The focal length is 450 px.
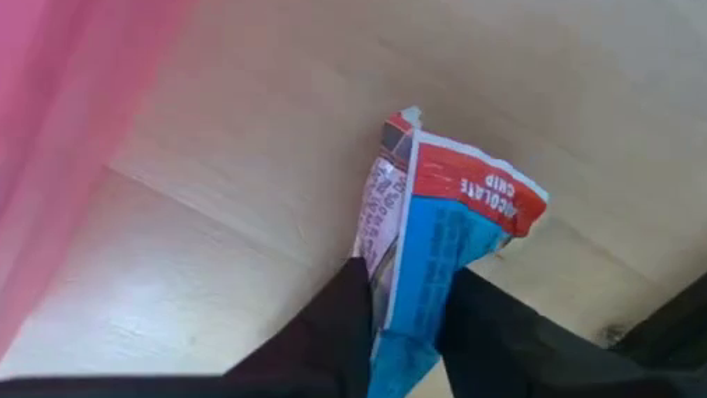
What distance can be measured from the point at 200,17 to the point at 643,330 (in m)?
0.143

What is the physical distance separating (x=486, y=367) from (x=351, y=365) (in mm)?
22

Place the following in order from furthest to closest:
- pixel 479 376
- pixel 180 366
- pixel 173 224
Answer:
pixel 180 366 > pixel 173 224 > pixel 479 376

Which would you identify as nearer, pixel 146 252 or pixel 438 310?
pixel 438 310

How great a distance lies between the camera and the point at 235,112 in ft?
0.312

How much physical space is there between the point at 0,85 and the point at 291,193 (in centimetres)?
6.1

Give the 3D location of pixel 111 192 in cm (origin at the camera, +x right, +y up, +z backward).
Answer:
(-5.5, 0.2, -10.2)

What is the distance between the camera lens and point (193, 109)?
94mm

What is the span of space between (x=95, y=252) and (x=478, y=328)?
0.092 meters

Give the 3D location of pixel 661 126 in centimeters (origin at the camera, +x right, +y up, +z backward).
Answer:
(6.9, 1.6, -10.2)

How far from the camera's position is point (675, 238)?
11.7cm

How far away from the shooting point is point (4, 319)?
0.120 m

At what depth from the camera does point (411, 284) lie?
0.086 m

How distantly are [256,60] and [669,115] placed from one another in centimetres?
9.1

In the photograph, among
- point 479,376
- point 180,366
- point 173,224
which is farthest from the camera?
point 180,366

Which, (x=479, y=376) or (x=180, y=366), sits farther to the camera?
(x=180, y=366)

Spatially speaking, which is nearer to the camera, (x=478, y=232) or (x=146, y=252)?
(x=478, y=232)

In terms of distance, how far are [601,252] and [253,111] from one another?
0.311 feet

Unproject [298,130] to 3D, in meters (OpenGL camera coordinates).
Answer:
(-0.012, 0.015, -0.098)

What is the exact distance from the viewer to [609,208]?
0.112 m

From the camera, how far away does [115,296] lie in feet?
0.387

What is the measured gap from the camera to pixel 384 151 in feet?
0.311

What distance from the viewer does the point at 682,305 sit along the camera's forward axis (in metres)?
0.127
